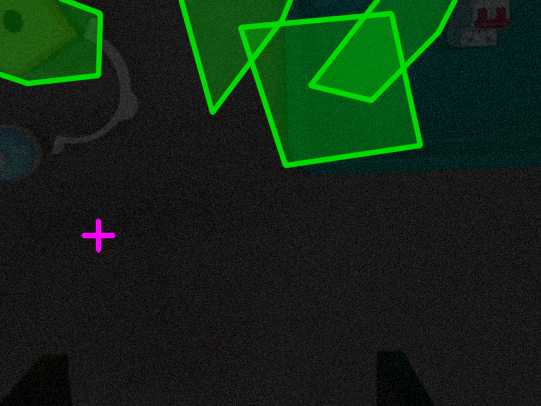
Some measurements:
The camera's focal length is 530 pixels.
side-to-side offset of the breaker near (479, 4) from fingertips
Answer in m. 0.220 right
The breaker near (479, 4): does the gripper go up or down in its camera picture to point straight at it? up
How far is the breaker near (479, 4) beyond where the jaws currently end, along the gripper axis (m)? 0.346
